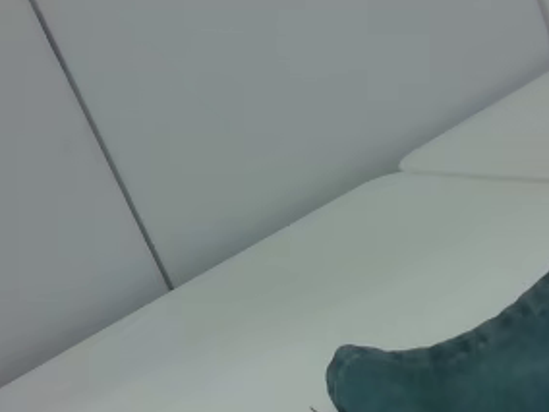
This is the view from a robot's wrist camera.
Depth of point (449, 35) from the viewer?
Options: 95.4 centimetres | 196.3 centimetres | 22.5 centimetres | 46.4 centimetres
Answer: 95.4 centimetres
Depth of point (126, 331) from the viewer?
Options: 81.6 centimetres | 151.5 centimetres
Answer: 81.6 centimetres
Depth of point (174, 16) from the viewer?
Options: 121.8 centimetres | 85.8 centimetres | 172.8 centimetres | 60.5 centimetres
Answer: 85.8 centimetres
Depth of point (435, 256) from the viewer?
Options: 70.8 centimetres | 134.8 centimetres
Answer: 70.8 centimetres
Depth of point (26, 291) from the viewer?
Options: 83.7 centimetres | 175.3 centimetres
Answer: 83.7 centimetres
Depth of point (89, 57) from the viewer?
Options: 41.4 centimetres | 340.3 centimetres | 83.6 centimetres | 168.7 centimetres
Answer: 83.6 centimetres
